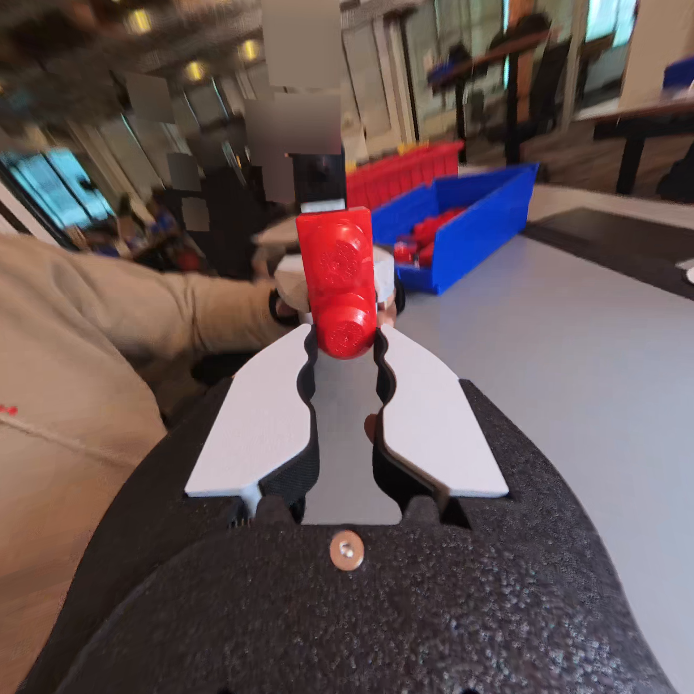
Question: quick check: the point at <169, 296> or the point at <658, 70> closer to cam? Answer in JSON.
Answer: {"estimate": "point at <169, 296>"}

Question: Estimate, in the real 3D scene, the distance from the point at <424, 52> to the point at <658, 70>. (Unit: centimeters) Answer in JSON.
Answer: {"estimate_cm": 321}

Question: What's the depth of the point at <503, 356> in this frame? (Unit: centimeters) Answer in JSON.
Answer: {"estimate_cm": 31}

